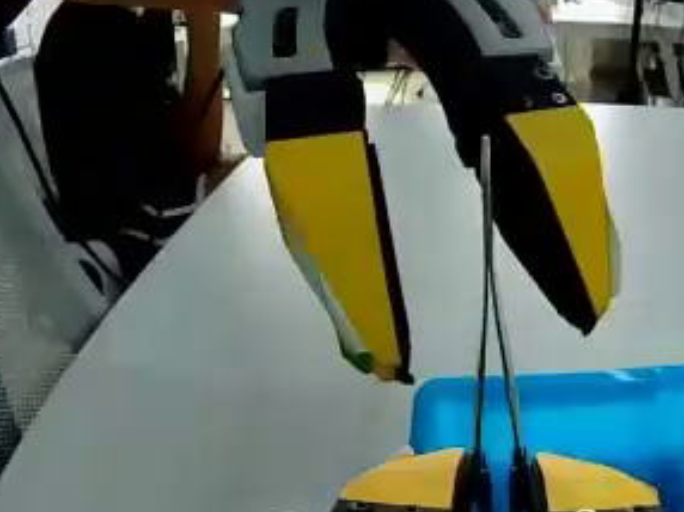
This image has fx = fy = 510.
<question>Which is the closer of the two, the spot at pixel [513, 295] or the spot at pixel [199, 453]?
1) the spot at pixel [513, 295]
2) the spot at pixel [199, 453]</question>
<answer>2) the spot at pixel [199, 453]</answer>
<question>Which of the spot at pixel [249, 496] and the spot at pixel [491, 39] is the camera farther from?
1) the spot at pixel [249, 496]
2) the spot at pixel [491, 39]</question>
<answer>1) the spot at pixel [249, 496]</answer>
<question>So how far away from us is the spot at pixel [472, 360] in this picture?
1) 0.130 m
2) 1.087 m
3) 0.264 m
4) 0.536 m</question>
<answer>3) 0.264 m</answer>
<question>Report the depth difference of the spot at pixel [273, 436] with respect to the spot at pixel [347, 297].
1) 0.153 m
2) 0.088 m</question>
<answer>1) 0.153 m</answer>
